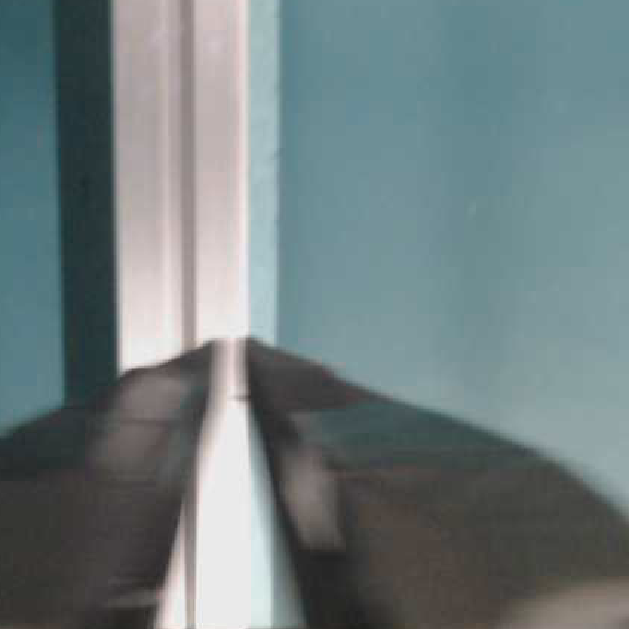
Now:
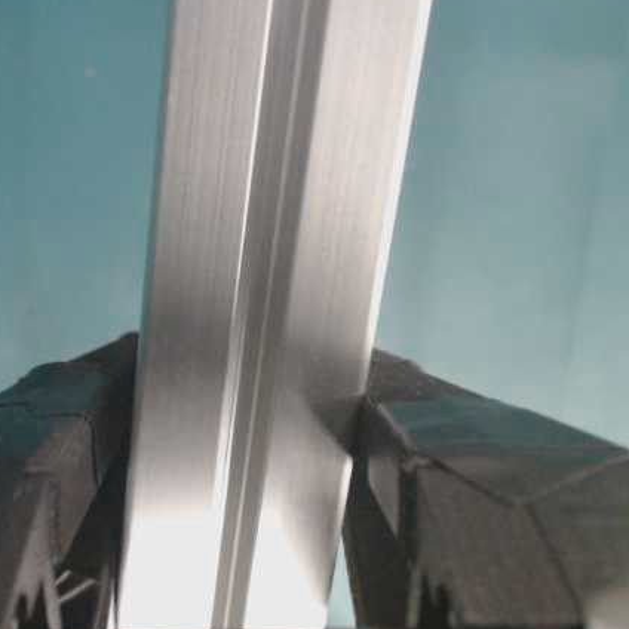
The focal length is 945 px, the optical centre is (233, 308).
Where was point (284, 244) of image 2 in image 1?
moved
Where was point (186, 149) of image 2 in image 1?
moved
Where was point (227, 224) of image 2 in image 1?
moved
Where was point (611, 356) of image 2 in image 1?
out of view
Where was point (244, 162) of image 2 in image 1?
moved
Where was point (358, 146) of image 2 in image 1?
moved
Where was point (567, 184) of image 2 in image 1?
out of view
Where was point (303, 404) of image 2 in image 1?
moved
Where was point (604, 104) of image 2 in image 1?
out of view
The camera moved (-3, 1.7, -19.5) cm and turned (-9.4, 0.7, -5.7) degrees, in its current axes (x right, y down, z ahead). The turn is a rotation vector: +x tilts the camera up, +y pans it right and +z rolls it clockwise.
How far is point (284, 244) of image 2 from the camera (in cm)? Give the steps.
Match in image 1: it moved, so can't triangulate
Depth ≈ 11.8 cm
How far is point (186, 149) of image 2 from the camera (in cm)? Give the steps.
Match in image 1: it moved, so can't triangulate
Depth ≈ 11.5 cm
